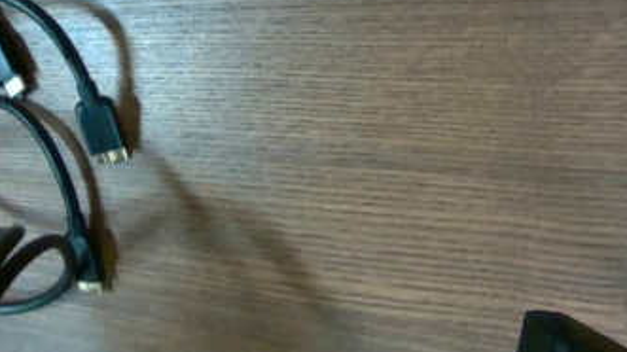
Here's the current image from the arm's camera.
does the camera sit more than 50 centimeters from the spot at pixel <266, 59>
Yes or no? No.
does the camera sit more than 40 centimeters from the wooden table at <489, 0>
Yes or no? No.
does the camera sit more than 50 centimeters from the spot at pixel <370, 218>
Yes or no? No.
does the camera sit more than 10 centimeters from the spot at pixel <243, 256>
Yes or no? Yes.
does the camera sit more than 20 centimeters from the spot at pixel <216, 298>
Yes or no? Yes.
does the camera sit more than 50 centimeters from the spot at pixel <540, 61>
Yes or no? No.
